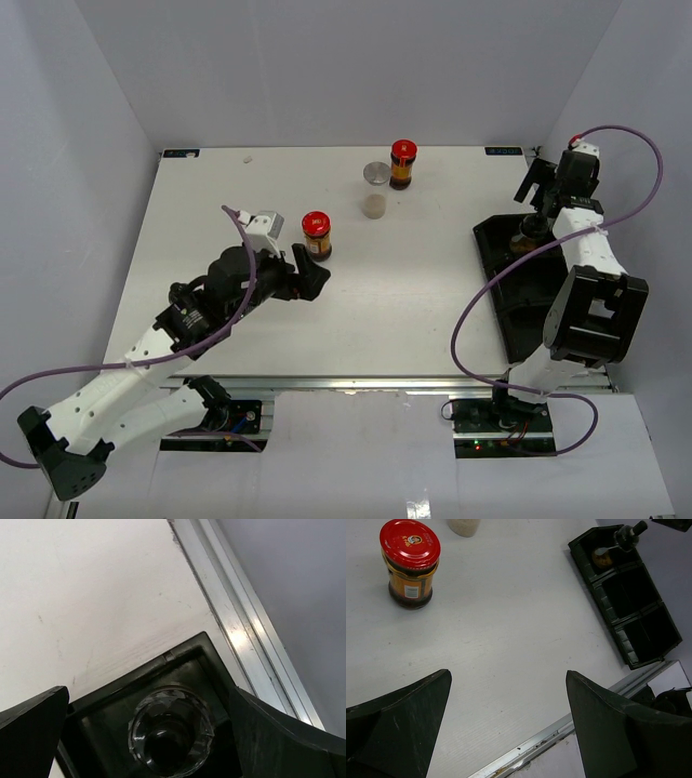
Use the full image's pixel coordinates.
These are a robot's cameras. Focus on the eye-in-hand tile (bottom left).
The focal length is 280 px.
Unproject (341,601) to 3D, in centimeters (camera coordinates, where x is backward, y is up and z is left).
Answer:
(-21.3, 3.4, -12.4)

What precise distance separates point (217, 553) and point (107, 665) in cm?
17.7

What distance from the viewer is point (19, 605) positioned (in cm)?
30.8

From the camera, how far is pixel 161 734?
15.8 cm

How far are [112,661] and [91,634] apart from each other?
0.122ft

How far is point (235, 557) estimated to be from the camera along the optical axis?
0.335 meters

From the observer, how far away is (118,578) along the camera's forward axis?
0.310 meters

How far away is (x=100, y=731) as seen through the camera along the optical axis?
293mm

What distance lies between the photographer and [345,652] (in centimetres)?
23.7

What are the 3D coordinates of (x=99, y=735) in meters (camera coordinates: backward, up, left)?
(-0.293, -0.093, 0.078)

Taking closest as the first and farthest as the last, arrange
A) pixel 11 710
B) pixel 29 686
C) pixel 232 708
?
pixel 11 710 < pixel 232 708 < pixel 29 686

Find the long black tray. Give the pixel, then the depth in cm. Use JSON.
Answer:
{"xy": [167, 654], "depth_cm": 22.2}

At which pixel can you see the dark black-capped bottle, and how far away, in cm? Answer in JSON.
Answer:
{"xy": [170, 733], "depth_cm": 15.8}

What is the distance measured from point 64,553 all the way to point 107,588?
6.4cm

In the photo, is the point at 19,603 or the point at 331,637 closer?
the point at 331,637

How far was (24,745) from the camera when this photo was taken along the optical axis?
3.91 inches

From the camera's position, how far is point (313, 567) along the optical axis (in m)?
0.226

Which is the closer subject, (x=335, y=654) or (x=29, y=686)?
(x=335, y=654)

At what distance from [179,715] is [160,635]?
0.139 metres
